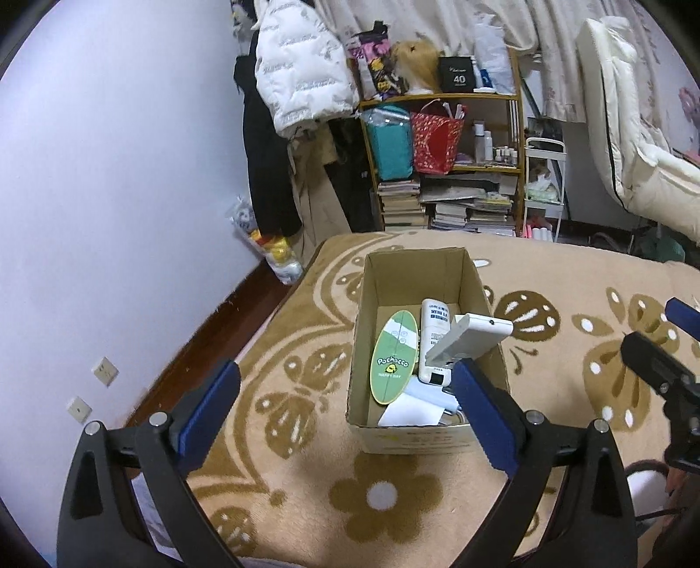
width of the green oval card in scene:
5cm
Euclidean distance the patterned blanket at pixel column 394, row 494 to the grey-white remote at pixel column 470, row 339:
18cm
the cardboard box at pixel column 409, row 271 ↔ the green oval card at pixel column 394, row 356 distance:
13cm
